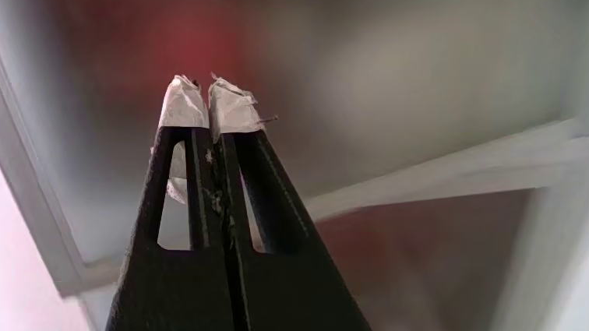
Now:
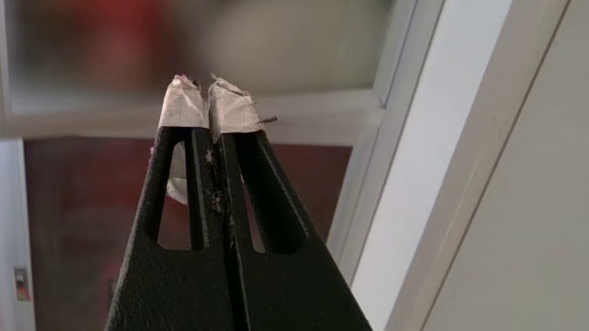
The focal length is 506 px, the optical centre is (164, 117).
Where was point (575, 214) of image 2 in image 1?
out of view
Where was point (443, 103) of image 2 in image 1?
out of view
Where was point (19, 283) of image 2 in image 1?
out of view
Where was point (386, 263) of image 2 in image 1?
out of view
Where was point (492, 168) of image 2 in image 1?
out of view
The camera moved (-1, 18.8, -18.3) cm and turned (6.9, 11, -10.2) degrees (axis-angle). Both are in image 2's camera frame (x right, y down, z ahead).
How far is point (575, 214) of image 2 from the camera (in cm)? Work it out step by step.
Same point in image 1: out of view, so can't triangulate
Depth by eye ≈ 56.8 cm
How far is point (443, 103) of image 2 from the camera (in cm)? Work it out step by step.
Same point in image 1: out of view, so can't triangulate
Depth by eye ≈ 73.1 cm
